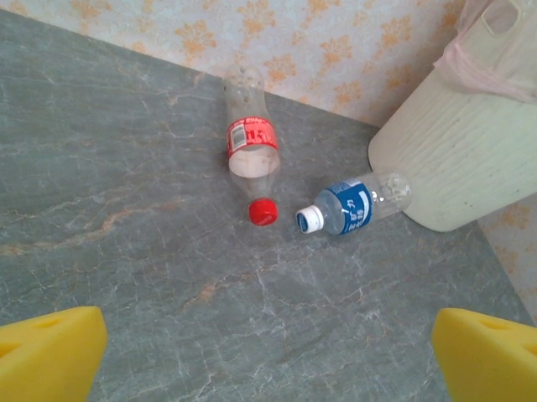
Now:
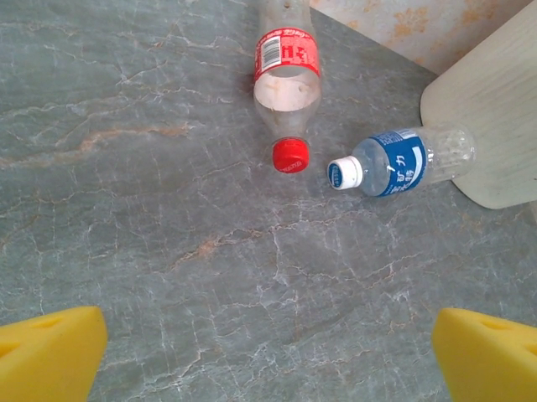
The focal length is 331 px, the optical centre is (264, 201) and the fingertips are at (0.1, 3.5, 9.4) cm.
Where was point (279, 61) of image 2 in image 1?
[245, 142]
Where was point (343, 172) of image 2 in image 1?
[308, 219]
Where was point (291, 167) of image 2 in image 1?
[264, 220]
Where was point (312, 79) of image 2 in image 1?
[272, 152]
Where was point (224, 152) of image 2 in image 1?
[211, 216]
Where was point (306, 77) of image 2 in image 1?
[267, 151]
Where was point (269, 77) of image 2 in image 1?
[240, 152]
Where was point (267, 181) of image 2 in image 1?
[248, 234]
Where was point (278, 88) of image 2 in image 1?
[248, 160]
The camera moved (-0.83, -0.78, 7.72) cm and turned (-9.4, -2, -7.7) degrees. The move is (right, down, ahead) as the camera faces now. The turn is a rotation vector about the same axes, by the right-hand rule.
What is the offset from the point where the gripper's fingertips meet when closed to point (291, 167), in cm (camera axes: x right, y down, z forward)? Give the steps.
Match in image 1: (264, 220)
Lens distortion: small
Corrected for the turn = (264, 220) rotated by (9.4, 2, 7.7) degrees = (277, 166)
Shift in x = 277 - 291 = -14 px
Pixels from centre = 277 - 264 = 13 px
Depth = (focal length × move right - pixels from centre × move ahead) / shift = (331 × (-0.83) - 13 × 7.72) / (-14) = (-274.73 - 100.36) / (-14) = -375.09 / (-14) = 26.8 cm
Right of the camera = (x - centre x) × depth / focal length = (291 - 264) × 26.8 / 331 = 2.2 cm
Down from the camera = (y - centre y) × depth / focal length = (167 - 201) × 26.8 / 331 = -2.8 cm
From the fingertips = (right, down, depth) - fingertips = (2.2, -2.8, 26.8) - (0.1, 3.5, 9.4) = (2.1, -6.3, 17.4) cm
Would the fingertips close on that exact spot? no
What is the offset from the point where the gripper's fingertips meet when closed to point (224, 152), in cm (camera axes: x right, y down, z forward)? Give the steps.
Match in image 1: (211, 216)
Lens distortion: small
Corrected for the turn = (211, 216) rotated by (9.4, 2, 7.7) degrees = (225, 155)
Shift in y = 155 - 152 = 3 px, too small to triangulate
Depth by eye ≈ 28.6 cm
Right of the camera = (x - centre x) × depth / focal length = (224 - 264) × 28.6 / 331 = -3.5 cm
Down from the camera = (y - centre y) × depth / focal length = (152 - 201) × 28.6 / 331 = -4.2 cm
From the fingertips = (right, down, depth) - fingertips = (-3.5, -4.2, 28.6) - (0.1, 3.5, 9.4) = (-3.6, -7.7, 19.2) cm
Would the fingertips close on that exact spot? no
